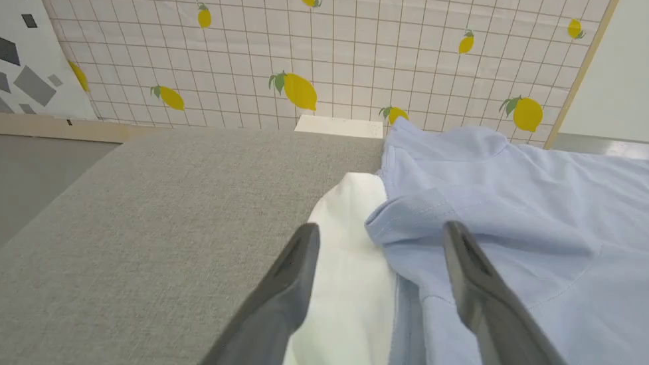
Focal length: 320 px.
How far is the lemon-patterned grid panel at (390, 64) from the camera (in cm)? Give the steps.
Real size ≈ 124.5 cm
Endpoints: (78, 64), (582, 64)
Size in the image = 582 - 78 = 504 px
Distance = focal length × real size / size in the image = 320 × 124.5 / 504 = 79.0 cm
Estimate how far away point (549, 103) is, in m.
0.819
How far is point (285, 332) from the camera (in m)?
0.076
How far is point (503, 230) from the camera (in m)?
0.207
